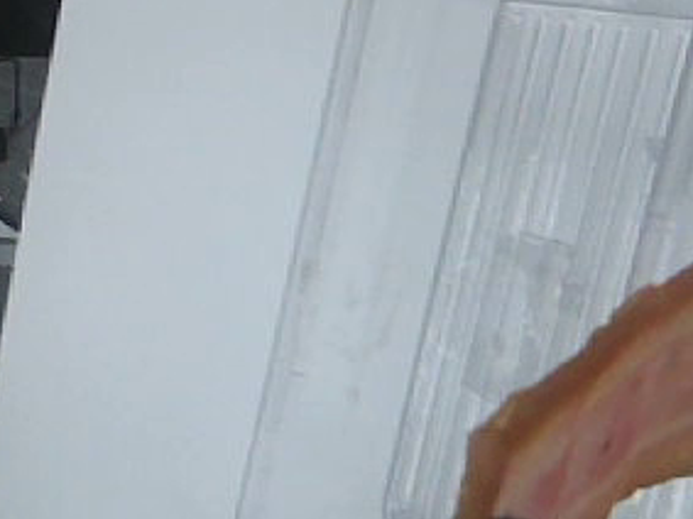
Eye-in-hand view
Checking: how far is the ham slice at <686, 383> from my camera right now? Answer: Roughly 13 cm.
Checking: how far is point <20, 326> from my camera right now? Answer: Roughly 67 cm.
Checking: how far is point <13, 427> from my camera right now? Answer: Roughly 67 cm.
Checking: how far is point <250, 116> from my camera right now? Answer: Roughly 49 cm.
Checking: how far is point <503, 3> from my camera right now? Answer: Roughly 38 cm.
